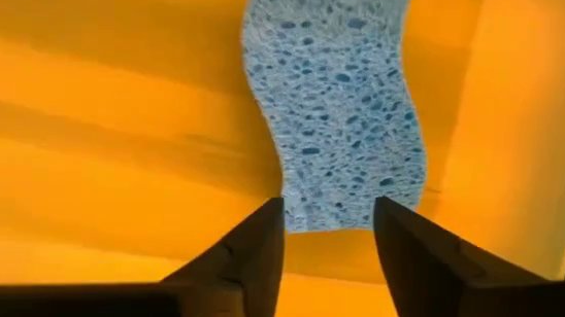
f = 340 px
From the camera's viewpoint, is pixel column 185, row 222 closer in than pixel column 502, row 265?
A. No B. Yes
A. No
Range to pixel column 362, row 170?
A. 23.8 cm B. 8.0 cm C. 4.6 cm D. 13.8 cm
D. 13.8 cm
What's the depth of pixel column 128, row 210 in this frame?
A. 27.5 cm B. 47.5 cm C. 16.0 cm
C. 16.0 cm
